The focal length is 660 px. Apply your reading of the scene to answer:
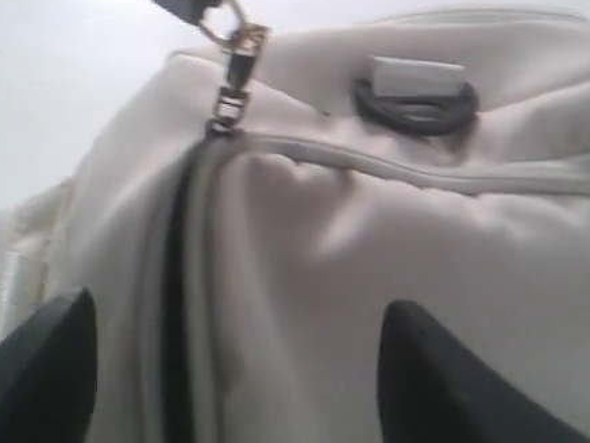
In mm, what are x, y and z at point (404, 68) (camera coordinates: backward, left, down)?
(-281, -46, -65)

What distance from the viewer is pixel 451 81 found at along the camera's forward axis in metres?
0.286

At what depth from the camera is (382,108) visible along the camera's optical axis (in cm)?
27.9

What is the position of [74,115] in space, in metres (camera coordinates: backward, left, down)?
(-0.387, 0.132, -0.063)

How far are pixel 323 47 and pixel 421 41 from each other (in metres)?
0.045

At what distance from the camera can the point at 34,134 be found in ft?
1.229

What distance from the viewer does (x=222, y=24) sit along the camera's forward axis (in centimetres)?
44.6

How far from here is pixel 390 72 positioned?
0.280m

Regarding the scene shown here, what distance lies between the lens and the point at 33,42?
0.407 m

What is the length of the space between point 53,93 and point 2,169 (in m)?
0.061

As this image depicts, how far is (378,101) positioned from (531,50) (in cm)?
7.2

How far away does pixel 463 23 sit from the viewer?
0.293m

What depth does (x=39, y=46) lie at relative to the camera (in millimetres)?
407

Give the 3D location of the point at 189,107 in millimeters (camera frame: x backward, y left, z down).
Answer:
(-229, 37, -40)

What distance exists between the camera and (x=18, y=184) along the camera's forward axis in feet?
1.169
